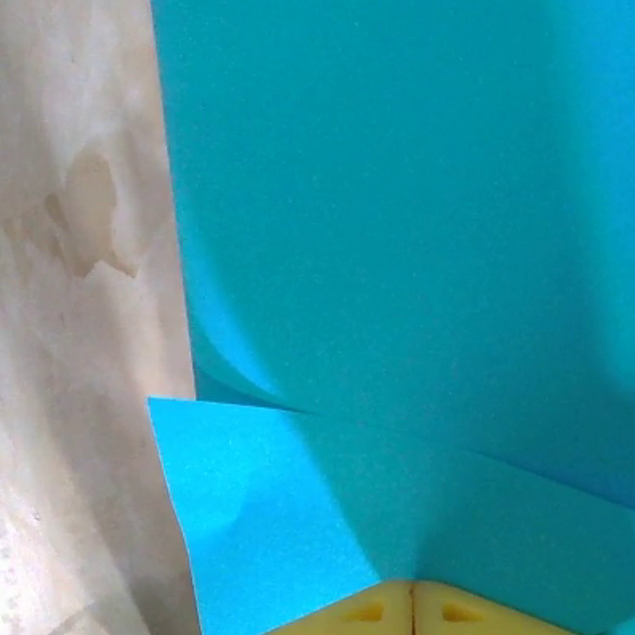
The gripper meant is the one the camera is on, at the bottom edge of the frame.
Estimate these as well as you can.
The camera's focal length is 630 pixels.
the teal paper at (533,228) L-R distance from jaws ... 1.3 cm right.
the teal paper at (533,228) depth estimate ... 6.7 cm.
